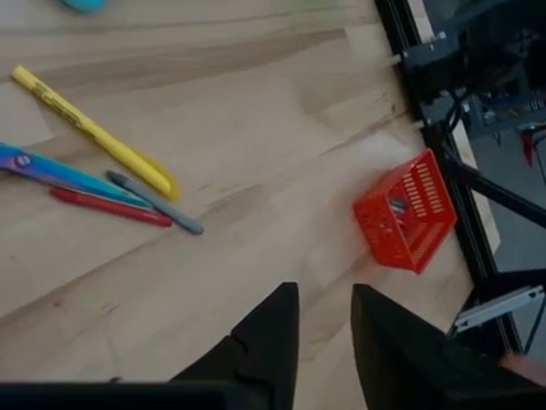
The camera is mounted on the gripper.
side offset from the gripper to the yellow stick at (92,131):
left by 154 millimeters
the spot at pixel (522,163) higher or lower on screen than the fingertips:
higher
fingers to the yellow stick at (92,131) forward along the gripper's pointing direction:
205 millimeters
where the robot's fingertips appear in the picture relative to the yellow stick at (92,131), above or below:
below
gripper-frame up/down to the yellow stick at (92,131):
up by 23 millimeters
